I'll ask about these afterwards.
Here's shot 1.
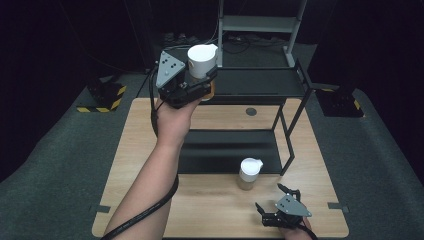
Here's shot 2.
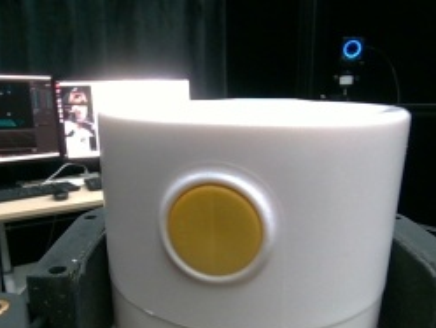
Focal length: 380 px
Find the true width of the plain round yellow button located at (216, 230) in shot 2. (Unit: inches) It's about 0.6 inches across.
